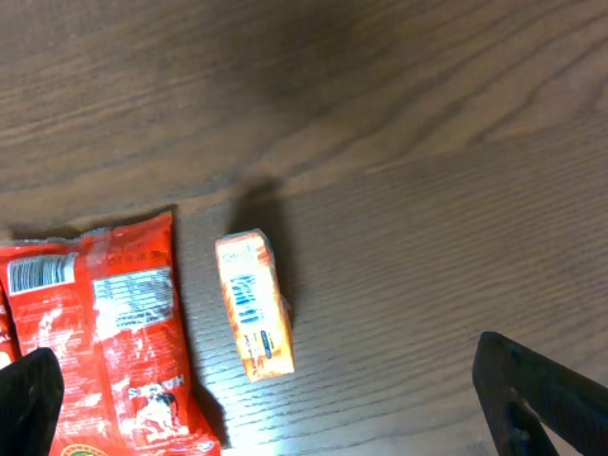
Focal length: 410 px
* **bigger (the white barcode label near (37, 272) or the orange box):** The orange box.
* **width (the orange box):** 3 centimeters.
